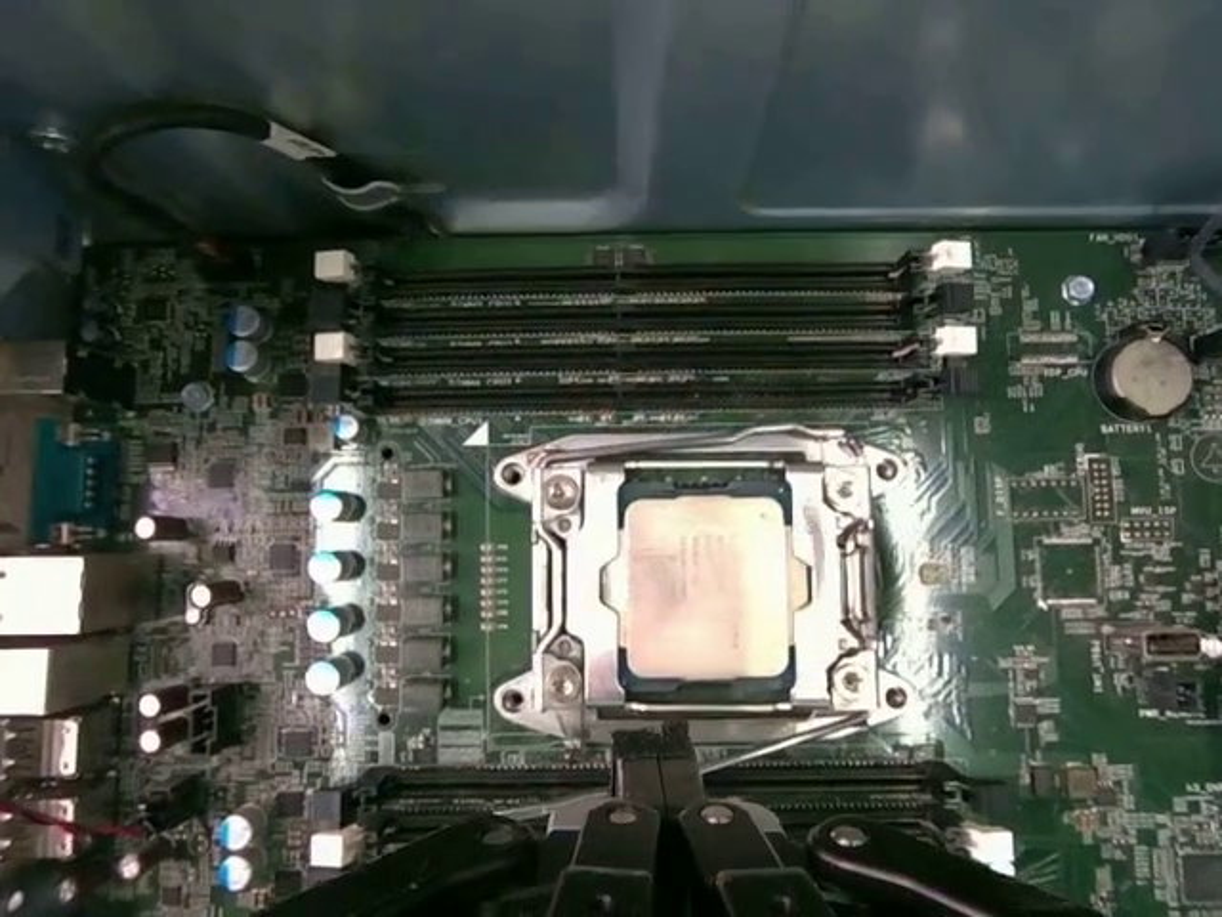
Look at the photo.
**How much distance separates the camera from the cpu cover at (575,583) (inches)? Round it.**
7

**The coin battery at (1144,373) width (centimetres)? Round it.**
2

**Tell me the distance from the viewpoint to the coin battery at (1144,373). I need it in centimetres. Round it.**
19

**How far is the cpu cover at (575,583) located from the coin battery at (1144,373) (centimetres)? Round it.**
15

